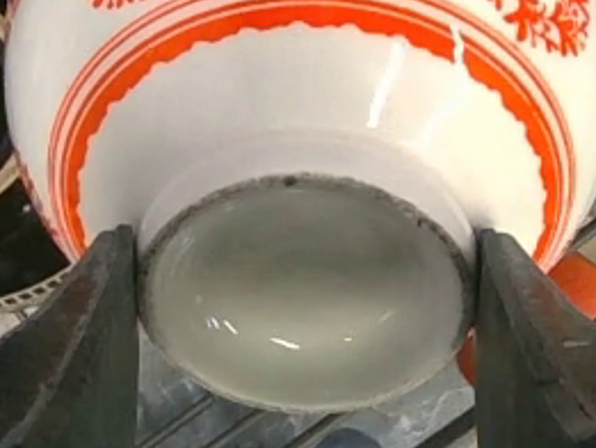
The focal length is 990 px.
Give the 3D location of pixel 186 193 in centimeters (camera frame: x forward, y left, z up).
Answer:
(12.9, 1.4, 0.4)

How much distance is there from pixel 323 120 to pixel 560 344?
1.83 inches

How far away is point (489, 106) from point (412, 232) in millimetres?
21

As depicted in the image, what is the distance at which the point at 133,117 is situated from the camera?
13.8 cm

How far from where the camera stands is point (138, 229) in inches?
5.38

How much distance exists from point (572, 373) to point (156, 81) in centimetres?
7.1

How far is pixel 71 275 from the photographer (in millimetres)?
119

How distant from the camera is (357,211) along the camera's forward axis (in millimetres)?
130

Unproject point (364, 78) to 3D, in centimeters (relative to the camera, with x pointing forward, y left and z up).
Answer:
(13.0, -0.9, 1.9)

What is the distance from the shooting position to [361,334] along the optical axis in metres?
0.14

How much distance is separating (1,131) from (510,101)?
0.429 feet

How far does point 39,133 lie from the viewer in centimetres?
15.2

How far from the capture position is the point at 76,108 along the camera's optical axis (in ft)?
0.47

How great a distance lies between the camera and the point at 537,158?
5.57 inches

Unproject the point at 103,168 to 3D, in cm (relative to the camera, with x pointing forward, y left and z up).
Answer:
(14.3, 2.8, 0.8)

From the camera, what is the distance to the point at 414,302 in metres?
0.14
